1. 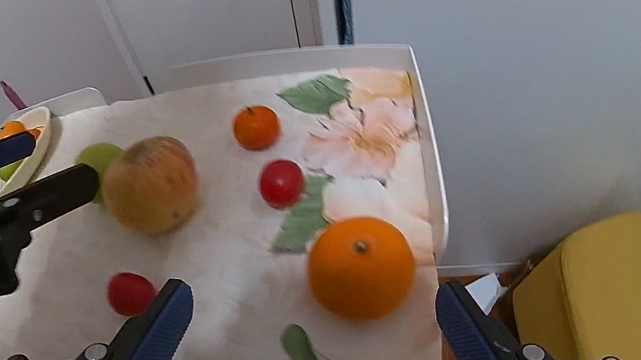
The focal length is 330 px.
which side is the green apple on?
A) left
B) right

A

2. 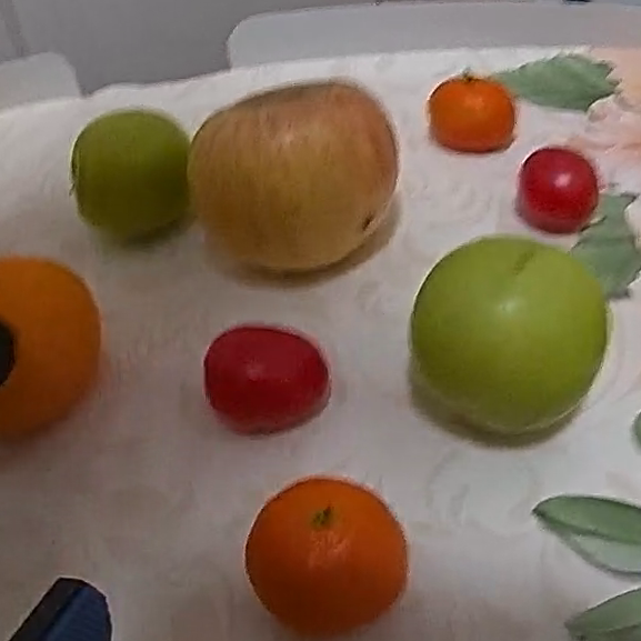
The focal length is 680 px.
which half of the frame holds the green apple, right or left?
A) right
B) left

A

